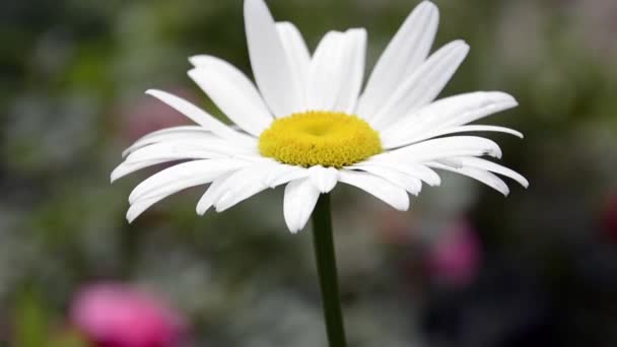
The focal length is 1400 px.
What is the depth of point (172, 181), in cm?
23.0
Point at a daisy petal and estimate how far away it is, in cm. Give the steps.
Position in the image: (449, 114)
Edge pixels: (383, 133), (510, 95)
Apparent size = √((510 − 383)² + (133 − 95)²) = 133 px
True size ≈ 2.4 cm
Depth = focal length × true size ÷ apparent size = 1400 × 2.4 ÷ 133 = 25.3 cm
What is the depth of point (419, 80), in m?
0.262
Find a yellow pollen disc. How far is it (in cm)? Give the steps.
Position in the image: (320, 139)
Edge pixels: (259, 139), (380, 140)
Apparent size = √((380 − 259)² + (140 − 139)²) = 121 px
True size ≈ 2.2 cm
Depth = focal length × true size ÷ apparent size = 1400 × 2.2 ÷ 121 = 25.5 cm
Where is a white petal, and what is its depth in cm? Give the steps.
Position in the image: (444, 132)
Edge pixels: (383, 141), (519, 131)
Apparent size = √((519 − 383)² + (141 − 131)²) = 136 px
True size ≈ 2.5 cm
Depth = focal length × true size ÷ apparent size = 1400 × 2.5 ÷ 136 = 25.7 cm
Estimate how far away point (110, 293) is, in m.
0.358
